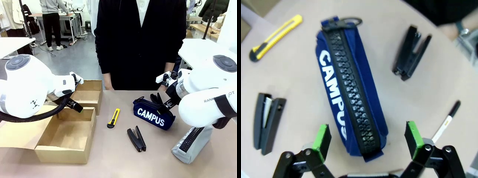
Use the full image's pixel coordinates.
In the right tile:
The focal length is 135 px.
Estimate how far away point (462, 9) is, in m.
0.255
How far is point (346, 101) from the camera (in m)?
0.157
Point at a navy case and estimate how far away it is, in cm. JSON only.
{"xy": [370, 89], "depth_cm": 22.0}
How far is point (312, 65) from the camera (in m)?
0.242
